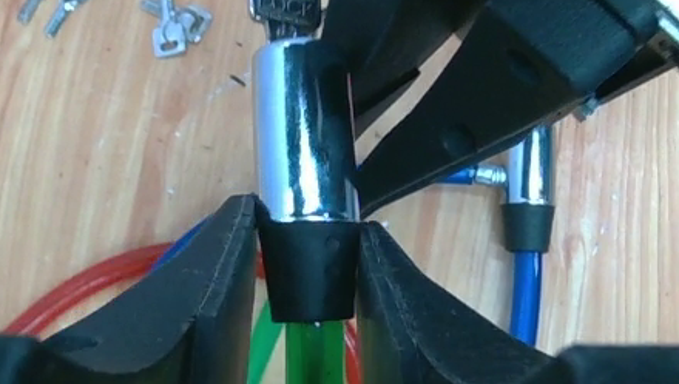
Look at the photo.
Comparing how far the spot at pixel <429, 111> and the spot at pixel <511, 154> are from the camera, the farther is the spot at pixel <511, 154>.
The z-distance from the camera to the spot at pixel <16, 125> is 0.343 meters.
Between the spot at pixel <517, 295> and the spot at pixel <239, 326>, the one that lies farther from the camera is the spot at pixel <517, 295>.
